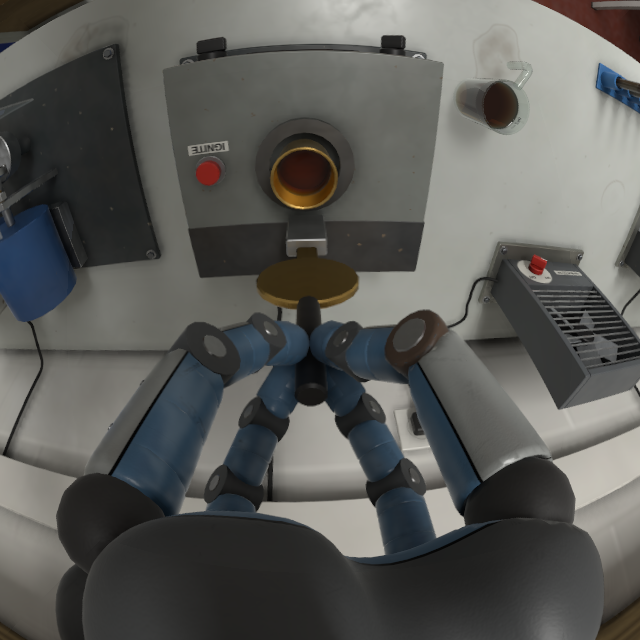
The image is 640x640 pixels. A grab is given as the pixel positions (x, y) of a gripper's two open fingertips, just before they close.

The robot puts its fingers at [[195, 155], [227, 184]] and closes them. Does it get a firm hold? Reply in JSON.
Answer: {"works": true}

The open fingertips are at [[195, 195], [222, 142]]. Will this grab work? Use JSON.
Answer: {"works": true}

